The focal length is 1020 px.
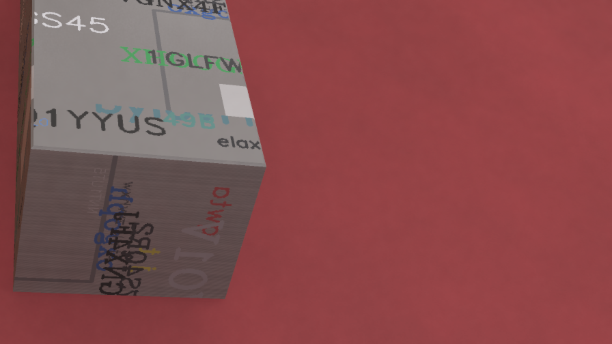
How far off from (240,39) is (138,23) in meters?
0.141

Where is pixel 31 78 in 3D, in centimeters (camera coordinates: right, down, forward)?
(-9.3, -3.2, 34.7)

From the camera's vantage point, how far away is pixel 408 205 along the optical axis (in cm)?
45.9

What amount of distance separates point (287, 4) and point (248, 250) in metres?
0.201

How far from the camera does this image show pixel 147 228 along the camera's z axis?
35.3 centimetres

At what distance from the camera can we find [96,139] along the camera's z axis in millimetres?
331

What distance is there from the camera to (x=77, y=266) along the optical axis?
1.177ft

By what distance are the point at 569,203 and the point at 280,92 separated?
15.0 centimetres

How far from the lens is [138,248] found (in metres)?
0.359

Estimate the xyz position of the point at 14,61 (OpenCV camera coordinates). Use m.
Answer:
(-0.132, -0.050, 0.463)

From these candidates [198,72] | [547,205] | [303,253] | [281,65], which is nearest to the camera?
[198,72]

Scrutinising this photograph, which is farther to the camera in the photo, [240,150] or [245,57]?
[245,57]

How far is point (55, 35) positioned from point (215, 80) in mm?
60

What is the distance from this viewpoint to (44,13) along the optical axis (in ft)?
1.238

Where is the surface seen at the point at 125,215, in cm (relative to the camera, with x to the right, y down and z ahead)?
(-6.1, 1.5, 34.7)

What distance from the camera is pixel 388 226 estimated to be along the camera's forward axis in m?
0.444

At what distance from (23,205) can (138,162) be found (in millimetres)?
41

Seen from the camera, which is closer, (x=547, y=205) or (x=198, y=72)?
(x=198, y=72)

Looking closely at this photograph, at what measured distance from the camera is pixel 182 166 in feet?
1.106

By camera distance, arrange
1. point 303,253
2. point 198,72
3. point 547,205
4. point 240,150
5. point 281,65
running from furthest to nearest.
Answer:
point 281,65, point 547,205, point 303,253, point 198,72, point 240,150

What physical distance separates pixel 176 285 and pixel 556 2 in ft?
1.262

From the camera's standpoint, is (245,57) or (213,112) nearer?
(213,112)

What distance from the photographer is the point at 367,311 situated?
1.316ft
